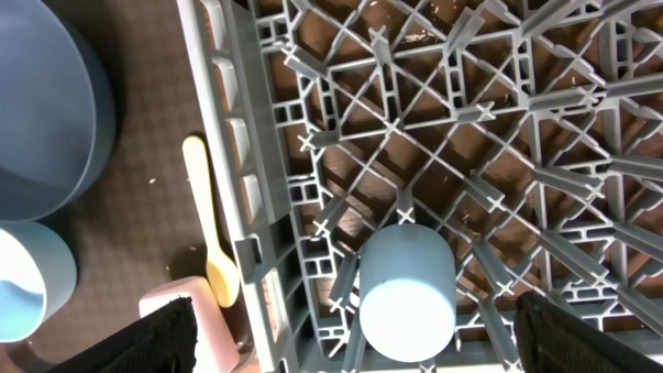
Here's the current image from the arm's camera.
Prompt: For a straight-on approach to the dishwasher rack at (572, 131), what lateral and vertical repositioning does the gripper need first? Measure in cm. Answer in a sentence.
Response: You'd go 16.5 centimeters right and 0.5 centimeters up.

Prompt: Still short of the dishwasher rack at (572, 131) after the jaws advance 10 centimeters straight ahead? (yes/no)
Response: yes

